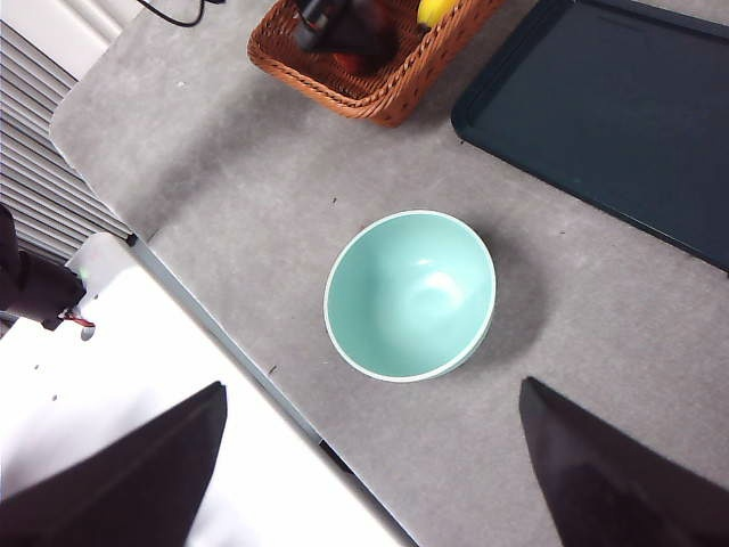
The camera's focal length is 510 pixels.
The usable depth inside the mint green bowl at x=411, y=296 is 0.064 metres.
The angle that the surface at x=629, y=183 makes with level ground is 1 degree.
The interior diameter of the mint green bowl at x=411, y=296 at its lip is 0.109 metres.
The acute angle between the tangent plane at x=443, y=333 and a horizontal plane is 15 degrees.
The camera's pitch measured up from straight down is 32 degrees.
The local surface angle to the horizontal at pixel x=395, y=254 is 62 degrees.
